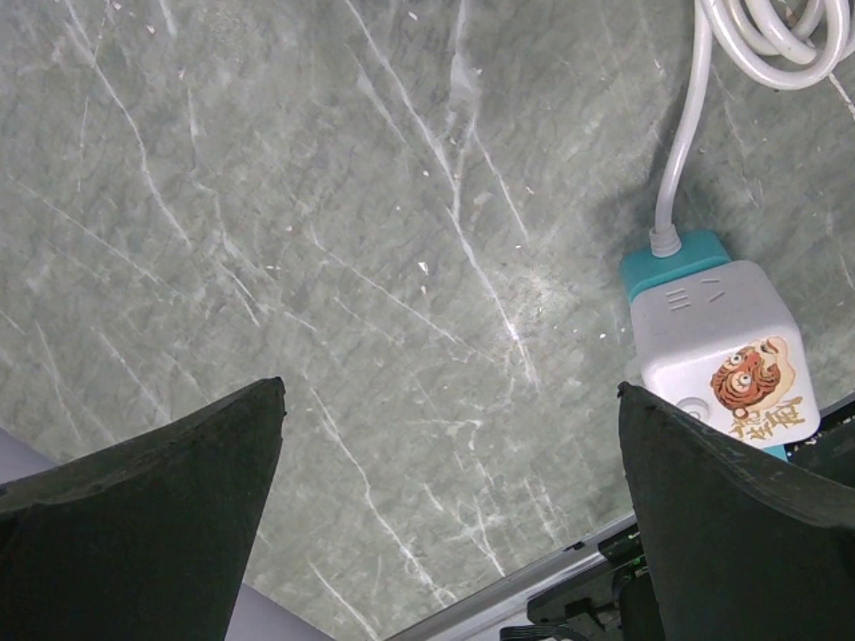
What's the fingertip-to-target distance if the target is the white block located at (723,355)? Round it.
about 11 cm
